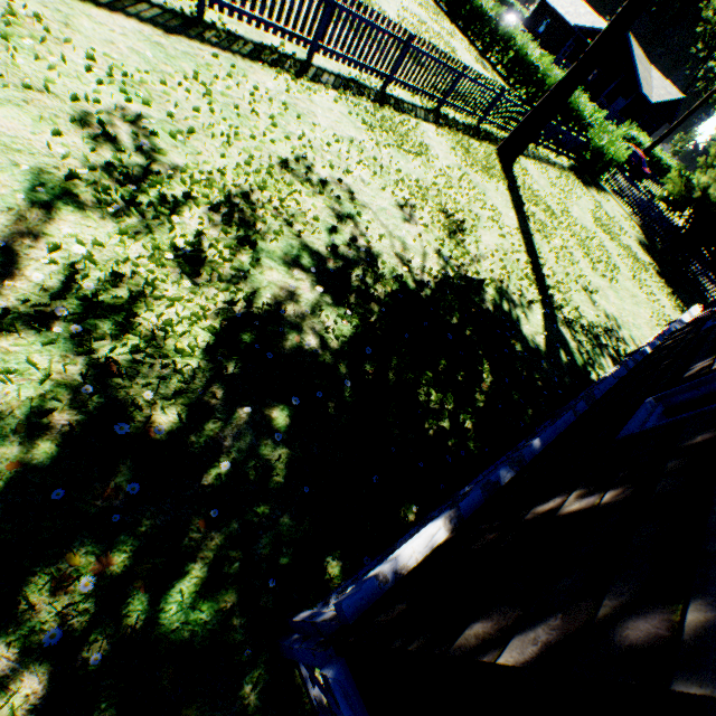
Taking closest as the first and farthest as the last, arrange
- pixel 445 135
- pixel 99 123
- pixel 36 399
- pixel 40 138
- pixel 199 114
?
pixel 36 399 < pixel 40 138 < pixel 99 123 < pixel 199 114 < pixel 445 135

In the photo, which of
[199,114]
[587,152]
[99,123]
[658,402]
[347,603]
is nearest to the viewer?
[347,603]

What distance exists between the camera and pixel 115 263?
3.46 m

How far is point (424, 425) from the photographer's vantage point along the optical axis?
4.36 m

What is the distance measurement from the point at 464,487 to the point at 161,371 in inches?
135

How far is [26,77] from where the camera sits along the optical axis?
3975mm

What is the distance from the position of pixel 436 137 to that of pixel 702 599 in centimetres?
1183

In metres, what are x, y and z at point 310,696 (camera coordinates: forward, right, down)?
(2.51, -0.33, 2.37)

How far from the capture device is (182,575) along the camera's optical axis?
2535 millimetres

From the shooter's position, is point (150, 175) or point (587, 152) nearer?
point (150, 175)

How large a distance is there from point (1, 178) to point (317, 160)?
4352 millimetres

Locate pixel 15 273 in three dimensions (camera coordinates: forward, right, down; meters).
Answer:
(2.97, -2.85, -0.70)

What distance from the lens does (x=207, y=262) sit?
402cm

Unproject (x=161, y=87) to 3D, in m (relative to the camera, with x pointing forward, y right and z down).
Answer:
(5.16, -2.83, -3.90)

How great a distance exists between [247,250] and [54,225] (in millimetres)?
1820

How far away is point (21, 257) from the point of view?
3.06 meters

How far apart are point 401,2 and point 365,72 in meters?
14.1

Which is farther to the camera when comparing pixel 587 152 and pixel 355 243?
pixel 587 152

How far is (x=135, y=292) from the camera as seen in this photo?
342cm

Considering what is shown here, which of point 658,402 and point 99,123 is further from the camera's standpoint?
point 99,123

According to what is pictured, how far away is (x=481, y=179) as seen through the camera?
10445 millimetres

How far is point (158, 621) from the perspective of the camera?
2.36 metres

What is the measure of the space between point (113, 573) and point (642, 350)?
826 cm
